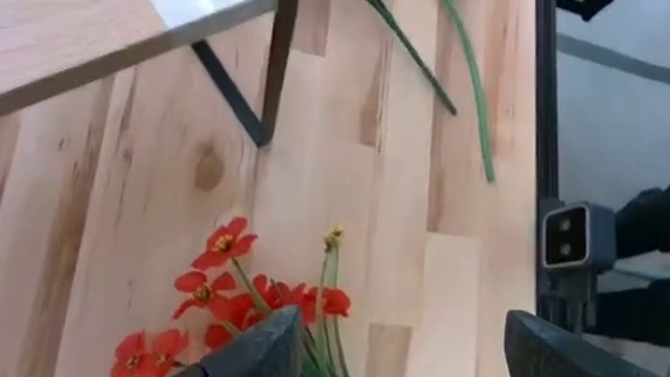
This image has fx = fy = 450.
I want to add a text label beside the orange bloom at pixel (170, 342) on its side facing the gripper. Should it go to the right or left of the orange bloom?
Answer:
right
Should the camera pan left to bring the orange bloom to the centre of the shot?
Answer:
yes
